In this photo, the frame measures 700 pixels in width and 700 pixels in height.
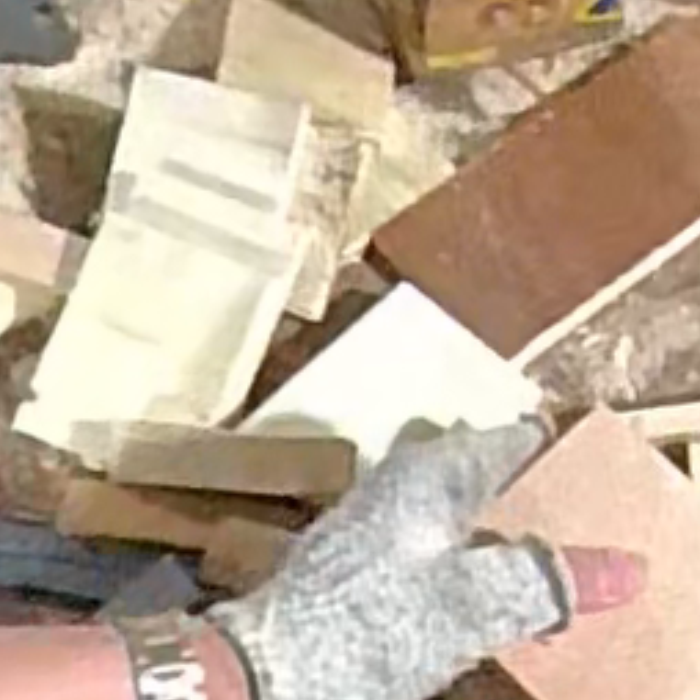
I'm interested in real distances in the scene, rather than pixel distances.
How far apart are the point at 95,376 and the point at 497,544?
0.235 meters

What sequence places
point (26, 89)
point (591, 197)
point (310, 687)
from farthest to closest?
1. point (26, 89)
2. point (591, 197)
3. point (310, 687)

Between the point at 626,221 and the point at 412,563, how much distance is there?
0.244m

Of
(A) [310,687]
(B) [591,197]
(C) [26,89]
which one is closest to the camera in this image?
(A) [310,687]

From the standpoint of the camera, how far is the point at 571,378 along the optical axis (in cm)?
68.1

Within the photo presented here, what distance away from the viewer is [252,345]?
2.203 ft

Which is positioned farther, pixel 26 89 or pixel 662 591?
pixel 26 89

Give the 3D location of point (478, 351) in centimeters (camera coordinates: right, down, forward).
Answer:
(5.4, 0.1, 67.3)

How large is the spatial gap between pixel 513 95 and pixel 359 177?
0.322ft

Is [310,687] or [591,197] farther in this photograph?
[591,197]

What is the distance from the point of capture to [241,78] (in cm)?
72.8

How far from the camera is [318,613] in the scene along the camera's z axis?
1.650ft

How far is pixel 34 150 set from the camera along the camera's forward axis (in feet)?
2.529

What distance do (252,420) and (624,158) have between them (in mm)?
202

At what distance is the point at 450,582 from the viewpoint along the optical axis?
50.6cm

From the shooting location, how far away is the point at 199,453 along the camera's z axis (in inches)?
26.03

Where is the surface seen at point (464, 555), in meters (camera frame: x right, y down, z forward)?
(0.037, 0.066, 0.514)

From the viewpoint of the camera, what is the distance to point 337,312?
706 mm

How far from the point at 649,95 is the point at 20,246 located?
0.288 m

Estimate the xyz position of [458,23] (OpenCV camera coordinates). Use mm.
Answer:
(49, -146, 718)

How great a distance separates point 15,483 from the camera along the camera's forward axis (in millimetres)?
690

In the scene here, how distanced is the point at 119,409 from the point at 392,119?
0.180 m
